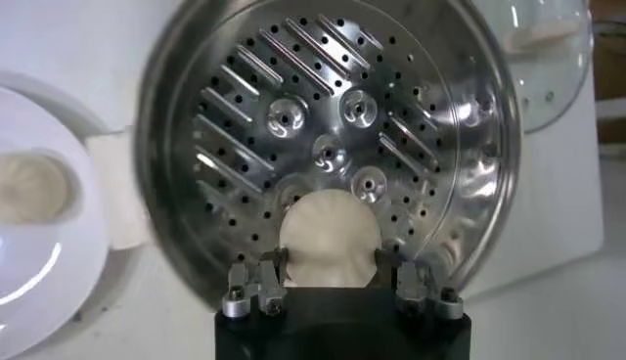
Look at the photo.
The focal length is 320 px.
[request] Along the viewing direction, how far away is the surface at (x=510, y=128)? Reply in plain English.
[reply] The estimated depth of the surface at (x=510, y=128) from the camera is 0.268 metres.
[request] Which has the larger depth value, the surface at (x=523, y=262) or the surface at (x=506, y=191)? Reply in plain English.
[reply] Seen from the camera, of the surface at (x=523, y=262) and the surface at (x=506, y=191) the further one is the surface at (x=523, y=262).
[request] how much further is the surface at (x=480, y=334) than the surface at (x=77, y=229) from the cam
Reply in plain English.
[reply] Relative to the surface at (x=77, y=229), the surface at (x=480, y=334) is further back by 0.119 metres.
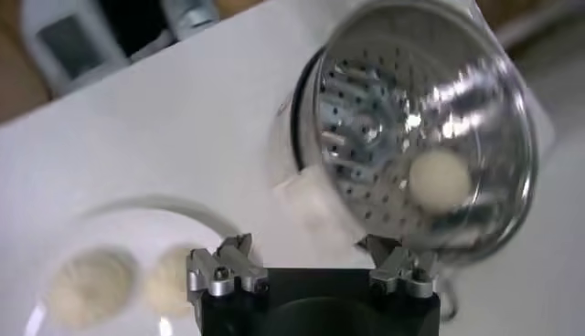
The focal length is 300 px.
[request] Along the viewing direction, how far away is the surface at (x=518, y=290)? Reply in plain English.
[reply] The estimated depth of the surface at (x=518, y=290) from the camera is 0.582 metres.
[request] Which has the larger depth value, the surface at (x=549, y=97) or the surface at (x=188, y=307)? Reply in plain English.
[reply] Seen from the camera, of the surface at (x=549, y=97) and the surface at (x=188, y=307) the further one is the surface at (x=549, y=97).
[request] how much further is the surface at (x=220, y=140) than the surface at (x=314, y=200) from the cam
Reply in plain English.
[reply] Relative to the surface at (x=314, y=200), the surface at (x=220, y=140) is further back by 0.180 metres.
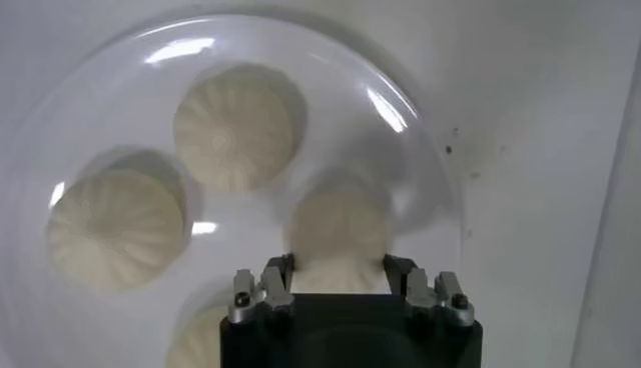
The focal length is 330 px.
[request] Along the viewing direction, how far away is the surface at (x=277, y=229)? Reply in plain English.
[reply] The estimated depth of the surface at (x=277, y=229) from the camera is 0.252 metres.
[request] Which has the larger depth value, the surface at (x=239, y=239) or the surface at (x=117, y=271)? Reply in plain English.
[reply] Seen from the camera, of the surface at (x=239, y=239) and the surface at (x=117, y=271) the further one is the surface at (x=239, y=239).
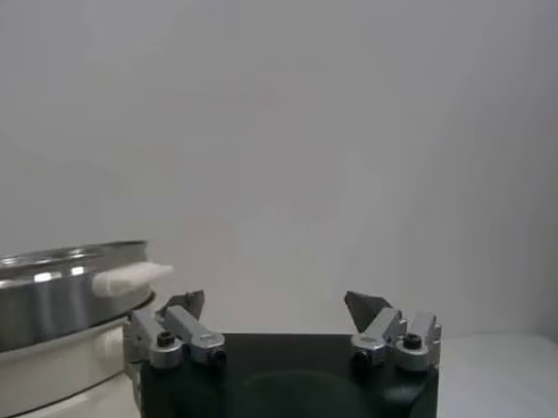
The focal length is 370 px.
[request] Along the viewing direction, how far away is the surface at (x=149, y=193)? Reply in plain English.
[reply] The estimated depth of the surface at (x=149, y=193) from the camera is 0.584 metres.
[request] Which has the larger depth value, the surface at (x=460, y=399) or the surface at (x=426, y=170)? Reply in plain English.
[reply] Seen from the camera, of the surface at (x=460, y=399) and the surface at (x=426, y=170) the further one is the surface at (x=426, y=170).
